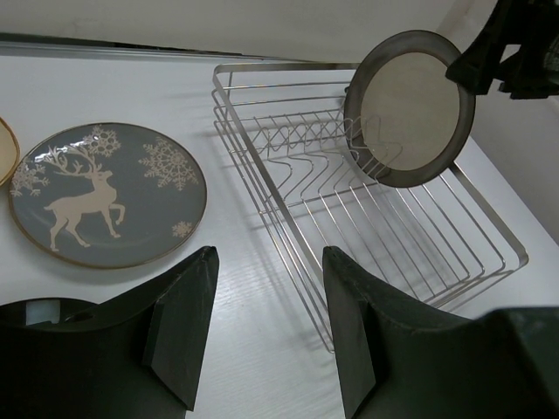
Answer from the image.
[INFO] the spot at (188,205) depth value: 43.2 centimetres
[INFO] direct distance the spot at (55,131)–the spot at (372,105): 45.7 centimetres
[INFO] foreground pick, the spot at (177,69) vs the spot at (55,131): the spot at (55,131)
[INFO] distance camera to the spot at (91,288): 35.5 centimetres
